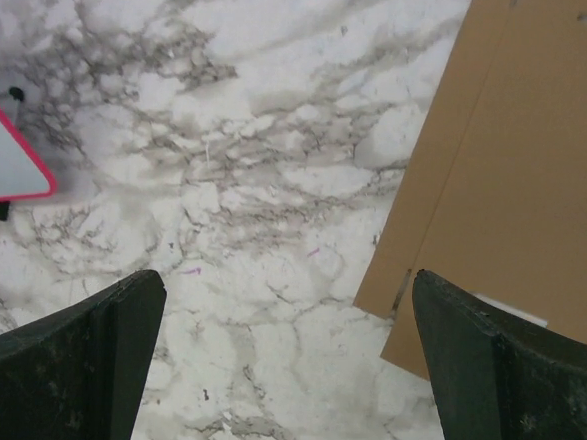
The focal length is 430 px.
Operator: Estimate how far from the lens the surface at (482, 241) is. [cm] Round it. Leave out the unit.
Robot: 29
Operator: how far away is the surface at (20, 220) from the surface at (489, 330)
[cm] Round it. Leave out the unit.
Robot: 56
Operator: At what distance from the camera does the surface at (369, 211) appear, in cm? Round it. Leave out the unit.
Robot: 33
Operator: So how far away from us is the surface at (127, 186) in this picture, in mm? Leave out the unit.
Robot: 443
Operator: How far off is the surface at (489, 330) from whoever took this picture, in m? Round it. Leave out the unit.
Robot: 0.09
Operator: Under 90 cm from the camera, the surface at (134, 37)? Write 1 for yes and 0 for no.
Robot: 1
